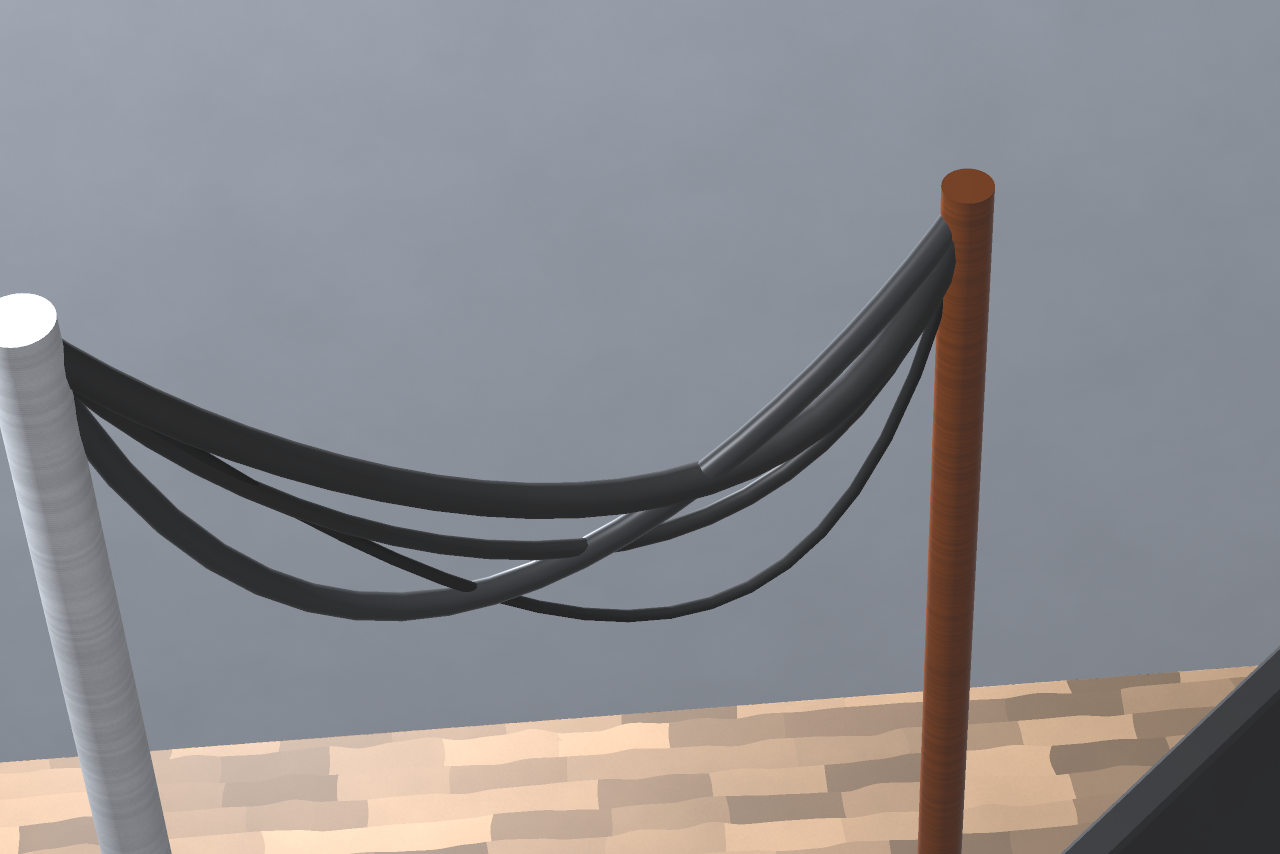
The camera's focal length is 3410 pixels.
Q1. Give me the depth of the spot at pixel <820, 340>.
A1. 5.1 ft.

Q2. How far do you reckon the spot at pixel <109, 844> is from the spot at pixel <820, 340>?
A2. 2.5 ft.

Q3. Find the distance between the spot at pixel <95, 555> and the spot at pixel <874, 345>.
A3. 0.7 ft.

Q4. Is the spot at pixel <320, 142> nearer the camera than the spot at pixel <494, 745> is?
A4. No.

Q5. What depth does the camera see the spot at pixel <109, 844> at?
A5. 2.8 ft.

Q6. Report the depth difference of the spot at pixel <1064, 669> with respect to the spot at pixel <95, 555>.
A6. 3.1 ft.

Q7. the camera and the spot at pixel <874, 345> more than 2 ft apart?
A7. Yes.

